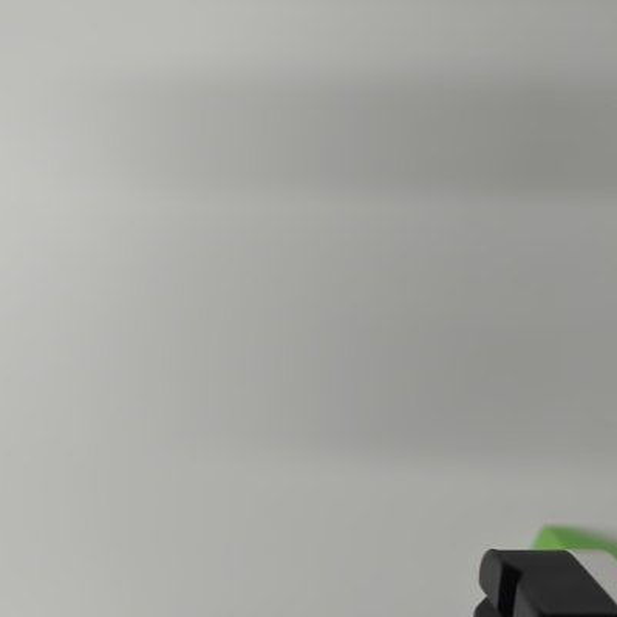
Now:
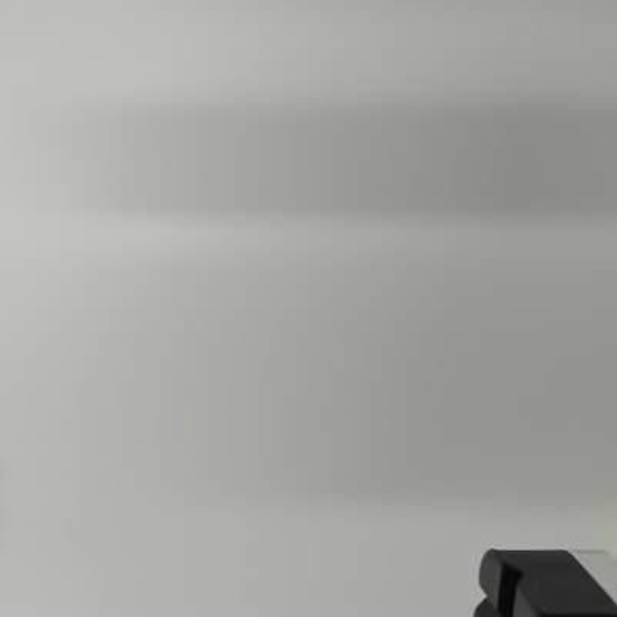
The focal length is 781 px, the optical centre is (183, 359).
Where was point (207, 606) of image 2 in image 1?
out of view
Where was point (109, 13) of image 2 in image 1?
[37, 90]
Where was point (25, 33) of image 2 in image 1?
out of view
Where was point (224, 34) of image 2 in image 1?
[143, 111]
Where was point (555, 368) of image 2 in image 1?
[449, 412]
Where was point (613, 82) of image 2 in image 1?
[494, 157]
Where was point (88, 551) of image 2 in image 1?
[25, 574]
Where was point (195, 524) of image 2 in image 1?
[124, 551]
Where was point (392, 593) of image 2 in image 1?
[306, 614]
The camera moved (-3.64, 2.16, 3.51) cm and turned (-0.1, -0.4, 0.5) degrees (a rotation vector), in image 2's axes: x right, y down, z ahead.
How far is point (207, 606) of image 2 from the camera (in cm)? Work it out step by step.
Match in image 1: out of view, so can't triangulate
Estimated depth ≈ 42.7 cm
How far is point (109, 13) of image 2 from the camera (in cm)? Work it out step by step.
Match in image 1: (37, 90)
Lens distortion: small
With the camera's turn undone = (37, 90) rotated by (0.1, 0.4, -0.5) degrees = (40, 90)
Disparity in y = 90 − 13 = 77 px
Pixels from centre = 90 − 359 = -269 px
Depth = (focal length × move down − pixels from centre × move ahead) ÷ disparity = (781 × 2.16 − (-269) × 3.51) ÷ 77 = (1686.96 − (-944.19)) ÷ 77 = 2631.15 ÷ 77 = 34.2 cm
